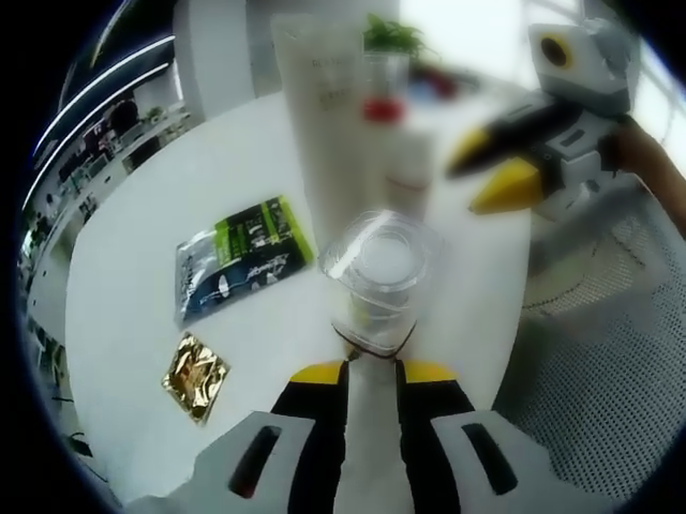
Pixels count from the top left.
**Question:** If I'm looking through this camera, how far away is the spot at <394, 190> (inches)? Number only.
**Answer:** 5.7

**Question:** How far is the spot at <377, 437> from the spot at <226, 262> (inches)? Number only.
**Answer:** 8.1

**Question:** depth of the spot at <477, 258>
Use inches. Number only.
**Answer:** 8.2

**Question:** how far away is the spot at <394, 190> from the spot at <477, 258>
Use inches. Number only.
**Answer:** 4.7

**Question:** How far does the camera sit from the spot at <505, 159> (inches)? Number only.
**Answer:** 5.3

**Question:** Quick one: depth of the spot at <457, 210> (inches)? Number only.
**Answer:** 9.9

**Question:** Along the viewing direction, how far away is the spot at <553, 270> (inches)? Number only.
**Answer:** 7.5

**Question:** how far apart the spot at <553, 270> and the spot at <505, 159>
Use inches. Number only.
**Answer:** 5.8

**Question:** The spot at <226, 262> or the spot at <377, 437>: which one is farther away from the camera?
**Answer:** spot at <226, 262>

